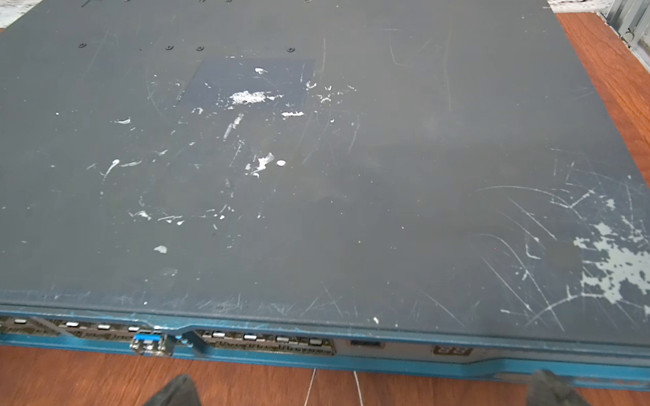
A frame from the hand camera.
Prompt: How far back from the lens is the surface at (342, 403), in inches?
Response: 6.2 in

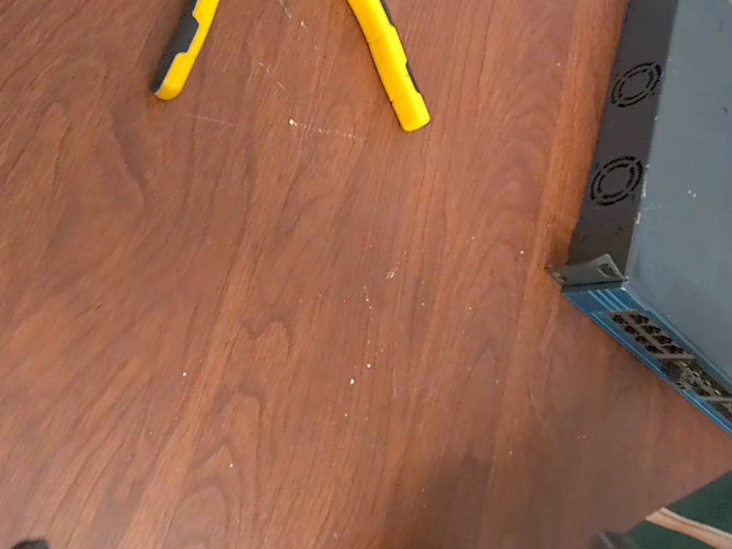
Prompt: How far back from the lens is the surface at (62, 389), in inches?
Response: 8.4 in

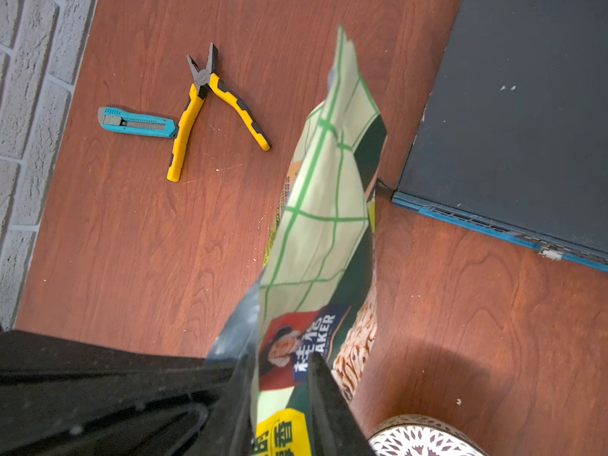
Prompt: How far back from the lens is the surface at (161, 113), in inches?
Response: 14.4 in

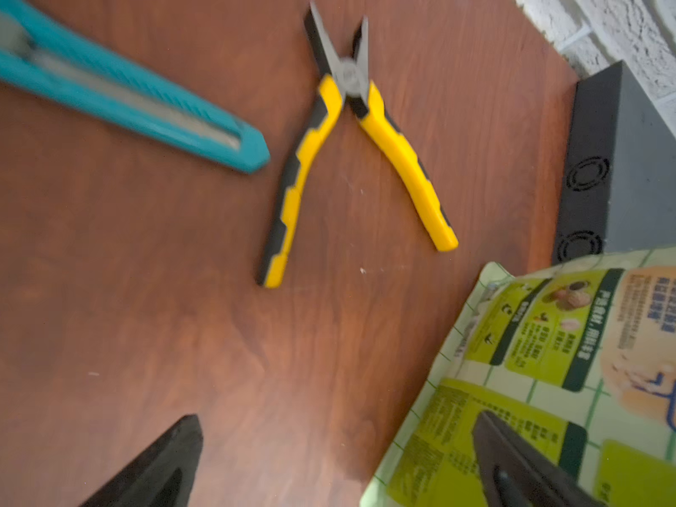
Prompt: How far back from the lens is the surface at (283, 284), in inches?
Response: 6.7 in

